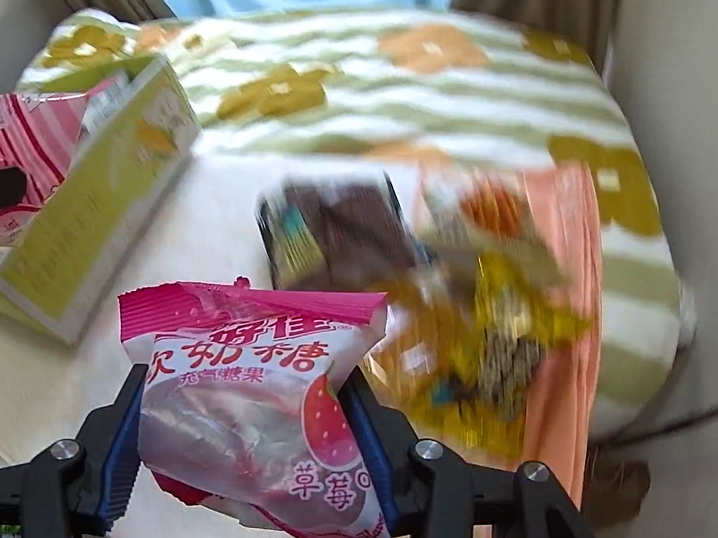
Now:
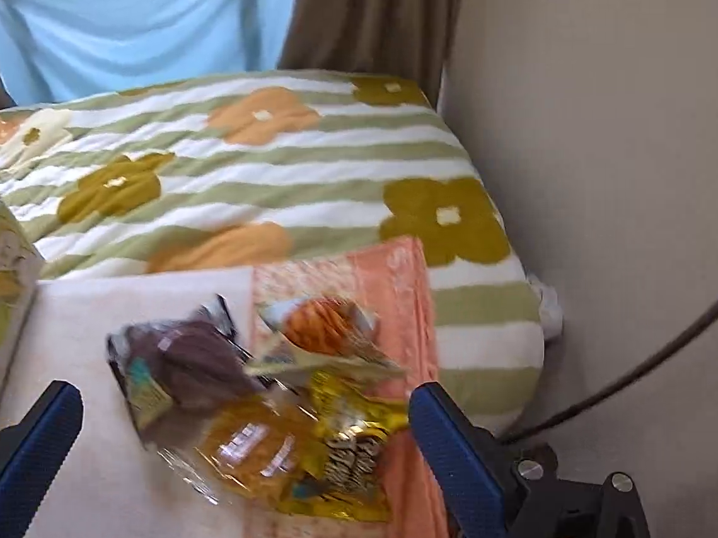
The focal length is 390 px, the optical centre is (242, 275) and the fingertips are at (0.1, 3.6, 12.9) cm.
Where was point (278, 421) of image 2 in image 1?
[430, 313]
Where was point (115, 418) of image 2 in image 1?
[252, 279]
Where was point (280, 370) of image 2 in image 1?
[448, 245]
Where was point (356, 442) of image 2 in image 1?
[517, 344]
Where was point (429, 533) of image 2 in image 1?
[566, 465]
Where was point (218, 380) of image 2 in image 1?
[378, 247]
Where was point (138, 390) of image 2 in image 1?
[291, 245]
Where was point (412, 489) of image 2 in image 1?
[555, 416]
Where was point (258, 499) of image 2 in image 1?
[392, 396]
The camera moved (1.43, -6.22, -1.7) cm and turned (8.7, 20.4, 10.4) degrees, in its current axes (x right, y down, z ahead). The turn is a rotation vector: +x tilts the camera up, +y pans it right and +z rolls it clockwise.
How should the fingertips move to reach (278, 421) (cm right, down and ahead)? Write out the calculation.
In image 1: (430, 313)
Lens distortion: too large to triangulate
Depth ≈ 27.3 cm
Right of the camera ≈ 2.7 cm
Down from the camera ≈ 10.8 cm
From the fingertips = (right, down, depth) - fingertips = (2.7, 10.8, 27.3) - (0.1, 3.6, 12.9) = (2.6, 7.2, 14.4) cm
Between the fingers? no
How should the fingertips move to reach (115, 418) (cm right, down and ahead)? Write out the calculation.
In image 1: (252, 279)
Lens distortion: too large to triangulate
Depth ≈ 30.5 cm
Right of the camera ≈ -10.9 cm
Down from the camera ≈ 12.2 cm
From the fingertips = (right, down, depth) - fingertips = (-10.9, 12.2, 30.5) - (0.1, 3.6, 12.9) = (-11.0, 8.6, 17.6) cm
Between the fingers? no
